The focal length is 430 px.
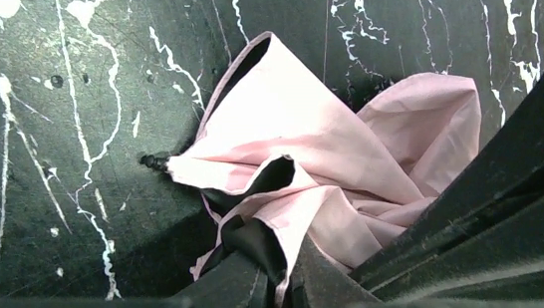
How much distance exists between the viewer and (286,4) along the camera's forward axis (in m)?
0.15

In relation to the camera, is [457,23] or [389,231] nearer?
[389,231]

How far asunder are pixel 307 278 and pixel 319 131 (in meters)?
0.06

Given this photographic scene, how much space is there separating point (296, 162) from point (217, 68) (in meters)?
0.04

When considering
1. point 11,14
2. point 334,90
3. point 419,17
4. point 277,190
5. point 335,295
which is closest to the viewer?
point 335,295

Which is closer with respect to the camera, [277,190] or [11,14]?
[11,14]

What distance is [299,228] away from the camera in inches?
4.61

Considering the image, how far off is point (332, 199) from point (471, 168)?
0.150 feet

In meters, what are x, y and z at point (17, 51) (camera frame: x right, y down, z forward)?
(-0.061, -0.025, 0.106)

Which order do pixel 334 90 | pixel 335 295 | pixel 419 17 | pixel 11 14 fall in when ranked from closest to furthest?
1. pixel 335 295
2. pixel 11 14
3. pixel 334 90
4. pixel 419 17

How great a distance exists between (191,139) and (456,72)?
5.58 inches

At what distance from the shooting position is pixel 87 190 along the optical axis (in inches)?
4.61

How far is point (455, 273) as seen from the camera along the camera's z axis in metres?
0.11

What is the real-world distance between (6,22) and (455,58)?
0.18 metres

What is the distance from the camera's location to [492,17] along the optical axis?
0.728ft

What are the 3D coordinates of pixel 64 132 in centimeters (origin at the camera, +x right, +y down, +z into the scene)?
(-5.4, -0.6, 11.3)

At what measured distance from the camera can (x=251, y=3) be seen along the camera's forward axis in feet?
0.46

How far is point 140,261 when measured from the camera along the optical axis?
127 mm

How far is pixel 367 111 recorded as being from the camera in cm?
16.1

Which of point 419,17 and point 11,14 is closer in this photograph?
point 11,14

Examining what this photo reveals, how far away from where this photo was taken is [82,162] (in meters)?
0.12

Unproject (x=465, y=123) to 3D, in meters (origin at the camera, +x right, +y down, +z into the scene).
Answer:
(0.079, -0.012, 0.173)
